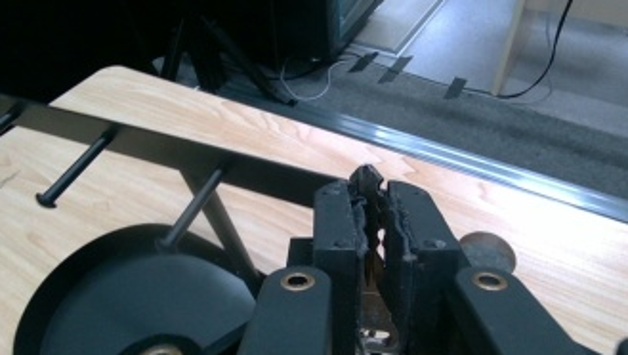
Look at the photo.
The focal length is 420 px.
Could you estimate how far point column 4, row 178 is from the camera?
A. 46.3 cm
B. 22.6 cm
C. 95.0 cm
A. 46.3 cm
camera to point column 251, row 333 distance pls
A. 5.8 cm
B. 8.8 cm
A. 5.8 cm
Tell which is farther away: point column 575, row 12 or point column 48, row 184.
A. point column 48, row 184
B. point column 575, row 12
B. point column 575, row 12
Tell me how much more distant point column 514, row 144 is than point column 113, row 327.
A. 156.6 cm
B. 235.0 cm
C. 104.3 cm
C. 104.3 cm
